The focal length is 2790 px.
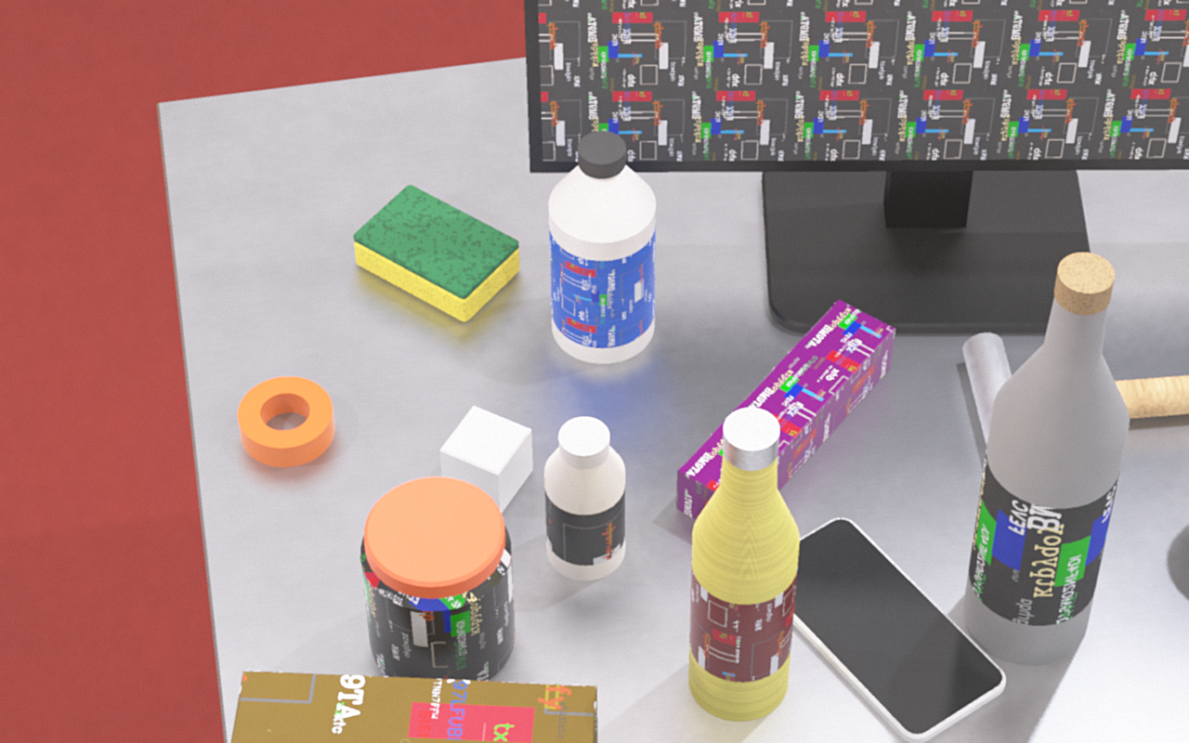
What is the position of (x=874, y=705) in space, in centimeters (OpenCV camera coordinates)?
(16.6, 19.7, 165.2)

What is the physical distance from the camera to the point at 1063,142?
1835 mm

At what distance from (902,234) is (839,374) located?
0.165 meters

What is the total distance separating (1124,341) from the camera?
1.851 meters

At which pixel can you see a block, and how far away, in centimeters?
(489, 455), 173.5 centimeters

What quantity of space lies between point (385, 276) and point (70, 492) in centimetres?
77.4

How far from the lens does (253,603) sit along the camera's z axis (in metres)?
1.712

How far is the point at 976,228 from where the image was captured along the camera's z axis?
190.8 centimetres

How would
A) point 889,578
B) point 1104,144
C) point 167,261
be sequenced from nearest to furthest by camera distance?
point 889,578 < point 1104,144 < point 167,261

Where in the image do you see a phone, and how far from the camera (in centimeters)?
(888, 634), 168.2 centimeters

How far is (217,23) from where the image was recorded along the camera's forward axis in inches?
117.78

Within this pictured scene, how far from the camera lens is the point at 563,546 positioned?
170.3cm

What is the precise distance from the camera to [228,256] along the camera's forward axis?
6.264 ft

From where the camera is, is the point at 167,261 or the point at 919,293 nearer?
the point at 919,293

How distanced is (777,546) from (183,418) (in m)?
1.181

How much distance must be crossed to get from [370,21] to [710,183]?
43.85 inches

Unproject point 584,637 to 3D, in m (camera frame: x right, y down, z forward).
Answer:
(-0.006, 0.161, 1.693)

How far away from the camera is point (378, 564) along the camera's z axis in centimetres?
159.5

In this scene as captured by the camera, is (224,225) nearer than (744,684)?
No
